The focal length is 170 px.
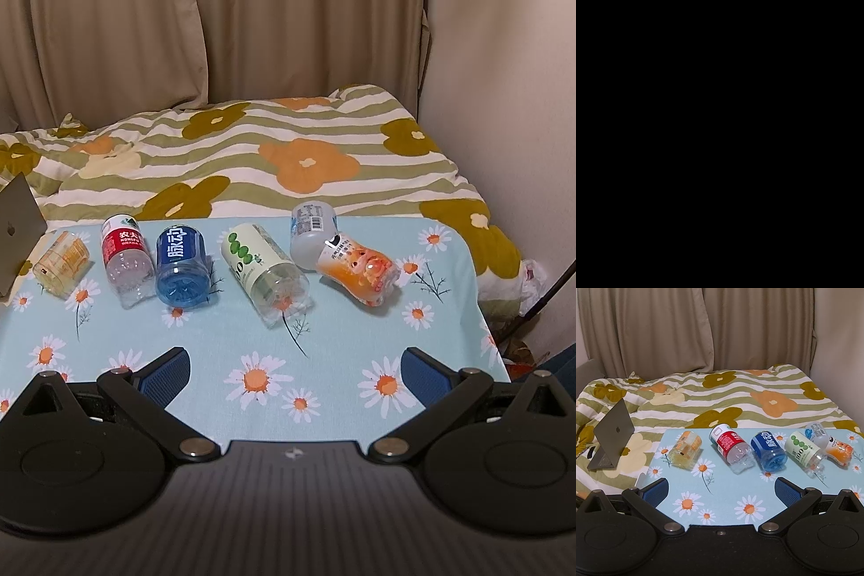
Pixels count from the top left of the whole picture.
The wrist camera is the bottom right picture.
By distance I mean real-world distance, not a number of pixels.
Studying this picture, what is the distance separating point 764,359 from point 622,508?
1.650m

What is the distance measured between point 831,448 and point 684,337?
1337 millimetres

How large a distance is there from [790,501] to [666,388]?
1.182 metres

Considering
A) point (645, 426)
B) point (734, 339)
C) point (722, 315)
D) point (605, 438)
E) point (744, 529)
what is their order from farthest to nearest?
point (734, 339)
point (722, 315)
point (645, 426)
point (605, 438)
point (744, 529)

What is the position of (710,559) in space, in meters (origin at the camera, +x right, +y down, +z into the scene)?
(-0.003, 0.042, 0.043)

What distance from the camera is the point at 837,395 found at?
1020mm

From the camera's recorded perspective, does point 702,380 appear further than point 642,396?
Yes

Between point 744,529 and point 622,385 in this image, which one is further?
point 622,385

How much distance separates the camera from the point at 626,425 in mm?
763

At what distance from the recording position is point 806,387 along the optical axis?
1.057 metres

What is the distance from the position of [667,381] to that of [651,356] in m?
0.416

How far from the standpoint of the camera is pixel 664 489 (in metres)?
0.131

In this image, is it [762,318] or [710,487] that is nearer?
[710,487]

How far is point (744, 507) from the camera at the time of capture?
31.3cm

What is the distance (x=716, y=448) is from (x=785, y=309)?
4.744 ft

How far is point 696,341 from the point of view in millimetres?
1241

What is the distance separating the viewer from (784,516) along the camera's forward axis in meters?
0.065

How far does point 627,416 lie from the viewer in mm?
772

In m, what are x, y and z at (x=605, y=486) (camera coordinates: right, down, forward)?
(-0.540, 0.245, 0.605)

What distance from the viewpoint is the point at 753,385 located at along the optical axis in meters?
1.077

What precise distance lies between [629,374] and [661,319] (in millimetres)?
689

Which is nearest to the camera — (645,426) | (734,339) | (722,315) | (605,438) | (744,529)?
(744,529)

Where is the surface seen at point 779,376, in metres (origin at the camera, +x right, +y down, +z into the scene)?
(0.491, -0.465, 1.261)
